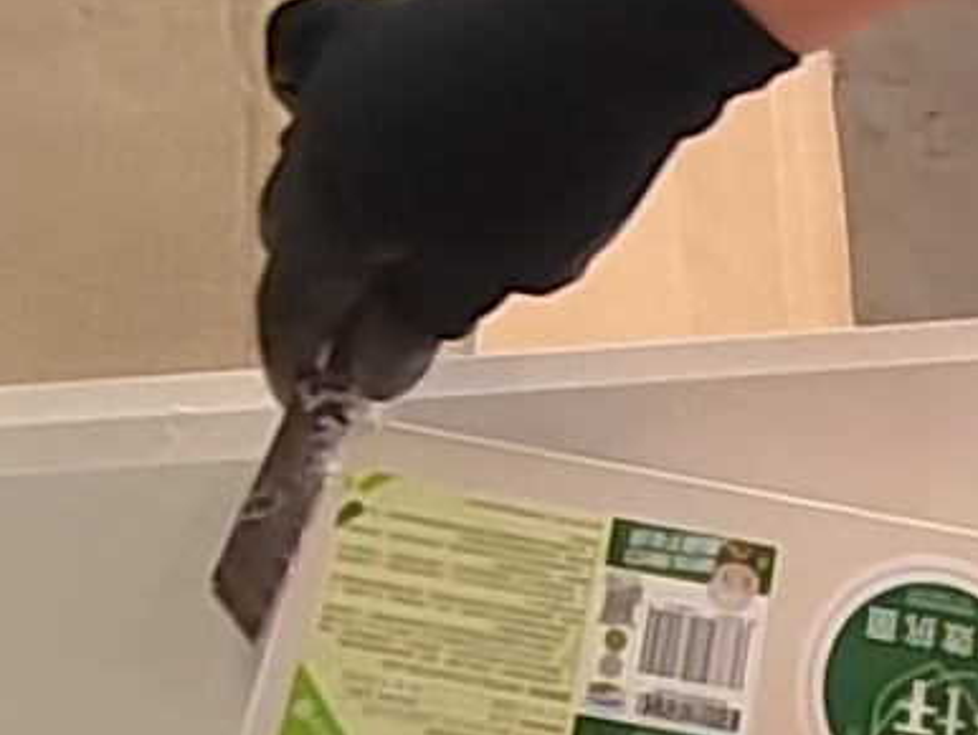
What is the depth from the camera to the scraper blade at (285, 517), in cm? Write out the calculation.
Edges: (339, 392), (236, 627)
Actual size across the line of sight: about 6.0 cm
Apparent size = sqrt((339 - 236)^2 + (627 - 392)^2) = 257 px
Focal length: about 1620 px
Depth = focal length * actual size / apparent size = 1620 * 6.0 / 257 = 37.8 cm
